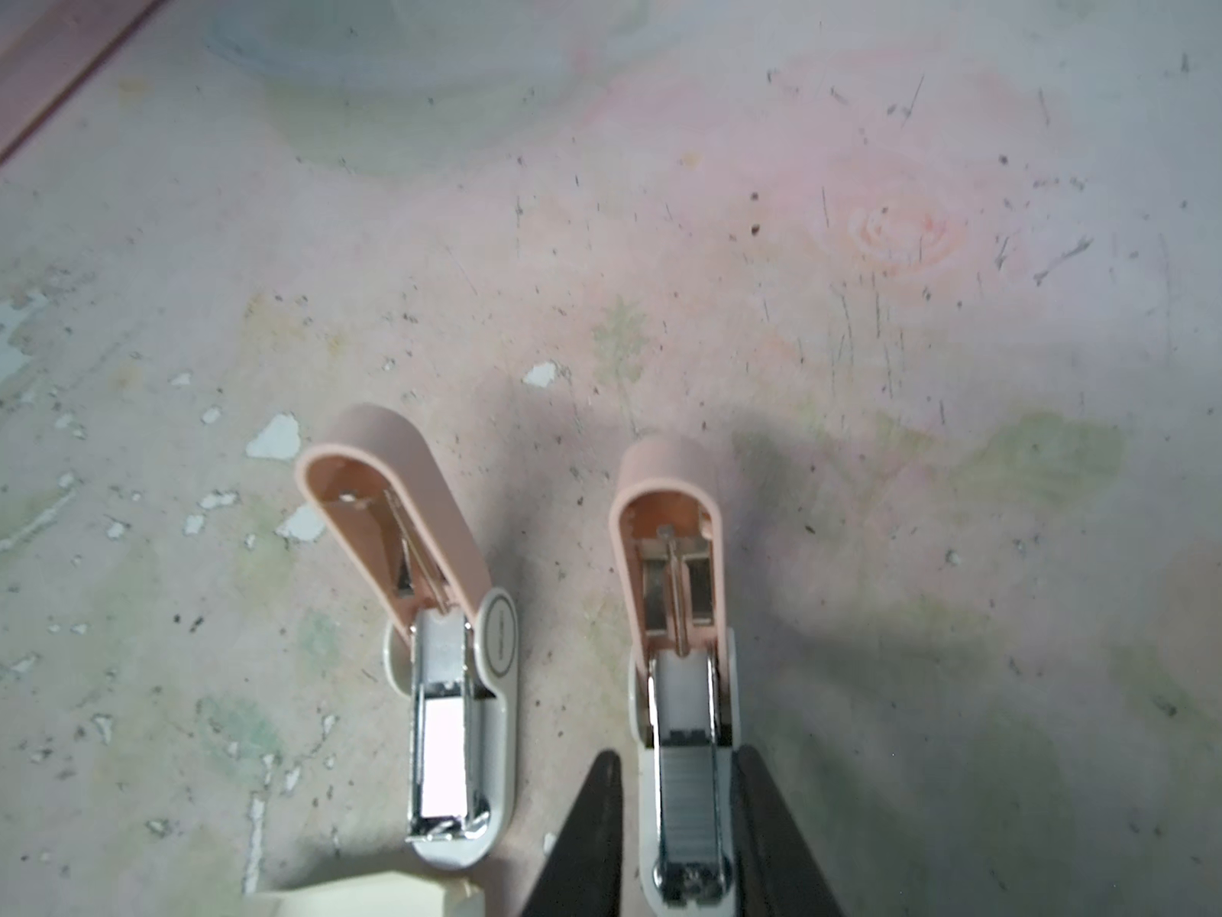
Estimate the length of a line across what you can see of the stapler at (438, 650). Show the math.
True size: about 10.9 cm
Endpoints: (364, 405), (495, 839)
Size in pixels = sqrt((495 - 364)^2 + (839 - 405)^2) = 453 px
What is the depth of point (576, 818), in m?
0.073
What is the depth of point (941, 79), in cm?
21.4
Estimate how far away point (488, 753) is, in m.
0.143
